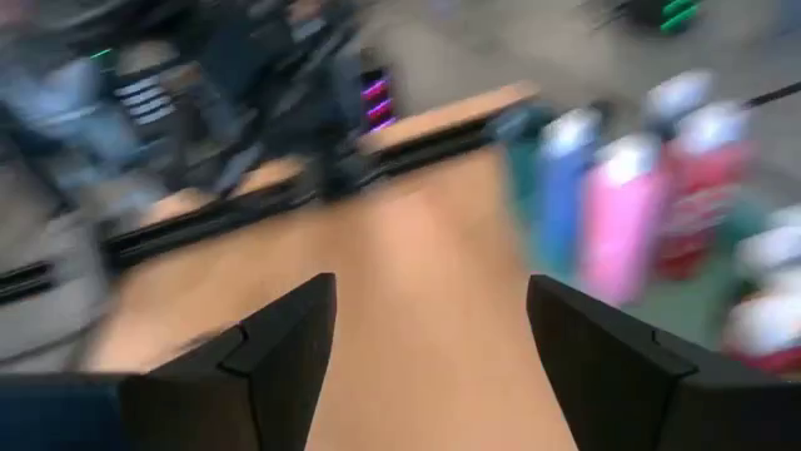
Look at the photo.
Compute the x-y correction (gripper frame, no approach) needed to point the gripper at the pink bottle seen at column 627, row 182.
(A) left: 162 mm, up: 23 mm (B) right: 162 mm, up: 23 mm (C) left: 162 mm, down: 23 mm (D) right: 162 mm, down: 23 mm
(D)
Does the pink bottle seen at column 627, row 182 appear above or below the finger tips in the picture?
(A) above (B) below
(A)
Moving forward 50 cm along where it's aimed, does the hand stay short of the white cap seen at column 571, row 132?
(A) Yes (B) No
(B)
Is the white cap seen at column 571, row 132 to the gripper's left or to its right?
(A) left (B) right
(B)
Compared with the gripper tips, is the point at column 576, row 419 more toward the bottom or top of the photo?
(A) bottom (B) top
(A)
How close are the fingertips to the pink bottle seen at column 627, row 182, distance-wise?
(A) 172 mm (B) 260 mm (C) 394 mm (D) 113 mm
(B)
